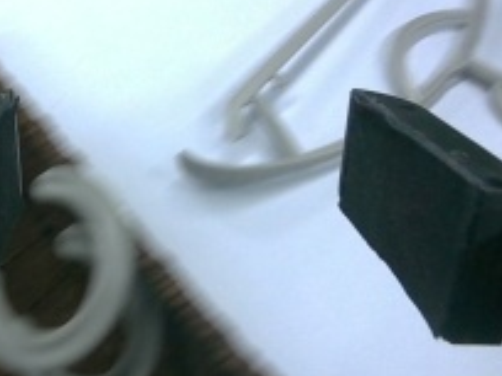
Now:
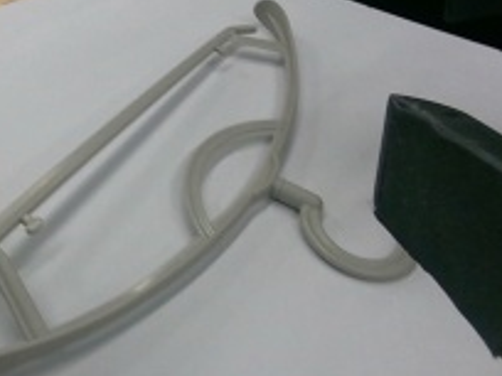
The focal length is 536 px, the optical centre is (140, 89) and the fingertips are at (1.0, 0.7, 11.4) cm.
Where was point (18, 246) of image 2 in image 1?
[270, 94]
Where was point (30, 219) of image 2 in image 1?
[277, 76]
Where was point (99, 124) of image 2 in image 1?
[307, 6]
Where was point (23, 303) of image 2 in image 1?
[284, 133]
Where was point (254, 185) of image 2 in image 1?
[450, 64]
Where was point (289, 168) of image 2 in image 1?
[482, 50]
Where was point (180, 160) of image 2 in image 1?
[381, 42]
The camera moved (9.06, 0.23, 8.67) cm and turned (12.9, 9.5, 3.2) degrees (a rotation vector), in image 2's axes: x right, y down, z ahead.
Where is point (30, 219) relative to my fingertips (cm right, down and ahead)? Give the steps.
In image 1: (277, 76)
Lens distortion: small
With the camera's turn undone = (277, 76) rotated by (-12.9, -9.5, -3.2) degrees = (189, 192)
Shift in x = 189 - 30 = 159 px
Pixels from centre = 189 - 140 = 49 px
Depth = (focal length * move right - pixels from centre * move ahead) / shift = (536 * 9.06 - 49 * 8.67) / 159 = (4856.16 - 424.83) / 159 = 4431.33 / 159 = 27.9 cm
Right of the camera = (x - centre x) * depth / focal length = (30 - 140) * 27.9 / 536 = -5.7 cm
Down from the camera = (y - centre y) * depth / focal length = (219 - 89) * 27.9 / 536 = 6.8 cm
Offset = (right, down, depth) - fingertips = (-5.7, 6.8, 27.9) - (1.0, 0.7, 11.4) = (-6.7, 6.1, 16.5) cm
Between the fingers? no
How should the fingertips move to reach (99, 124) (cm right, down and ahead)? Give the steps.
In image 1: (307, 6)
Lens distortion: small
With the camera's turn undone = (307, 6) rotated by (-12.9, -9.5, -3.2) degrees = (211, 122)
Shift in x = 211 - 99 = 112 px
Pixels from centre = 211 - 140 = 71 px
Depth = (focal length * move right - pixels from centre * move ahead) / shift = (536 * 9.06 - 71 * 8.67) / 112 = (4856.16 - 615.57) / 112 = 4240.59 / 112 = 37.9 cm
Right of the camera = (x - centre x) * depth / focal length = (99 - 140) * 37.9 / 536 = -2.9 cm
Down from the camera = (y - centre y) * depth / focal length = (124 - 89) * 37.9 / 536 = 2.5 cm
Offset = (right, down, depth) - fingertips = (-2.9, 2.5, 37.9) - (1.0, 0.7, 11.4) = (-3.9, 1.8, 26.5) cm
Between the fingers? no
